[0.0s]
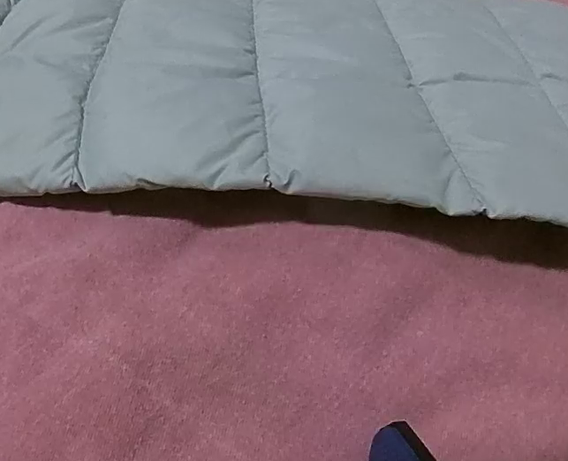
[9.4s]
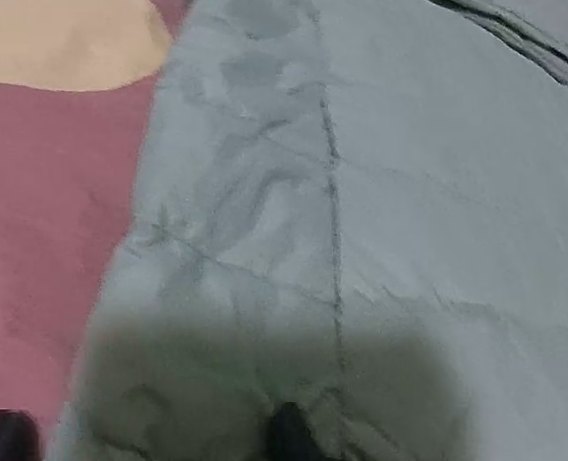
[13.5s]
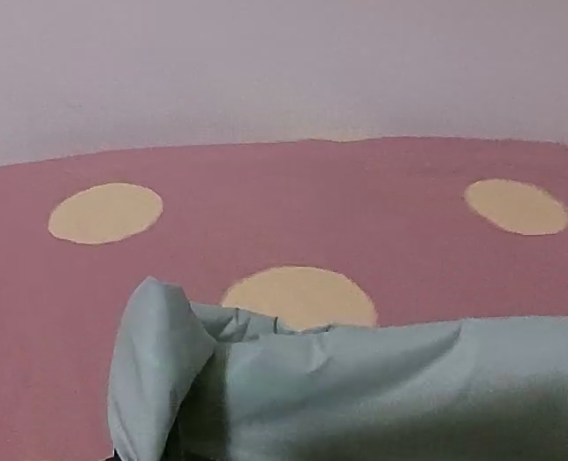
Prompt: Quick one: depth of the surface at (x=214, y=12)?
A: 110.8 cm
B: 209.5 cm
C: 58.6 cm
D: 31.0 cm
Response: C

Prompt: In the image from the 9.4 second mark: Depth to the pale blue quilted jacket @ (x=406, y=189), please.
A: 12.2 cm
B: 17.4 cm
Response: B

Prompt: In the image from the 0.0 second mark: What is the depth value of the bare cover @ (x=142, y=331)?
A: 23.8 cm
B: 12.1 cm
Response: B

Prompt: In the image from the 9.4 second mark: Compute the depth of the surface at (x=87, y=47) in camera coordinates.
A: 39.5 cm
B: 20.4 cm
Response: B

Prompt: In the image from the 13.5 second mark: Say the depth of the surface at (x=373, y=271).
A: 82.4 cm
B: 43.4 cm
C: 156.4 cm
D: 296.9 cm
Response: B

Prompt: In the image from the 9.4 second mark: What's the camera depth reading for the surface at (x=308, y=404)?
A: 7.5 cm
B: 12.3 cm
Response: B

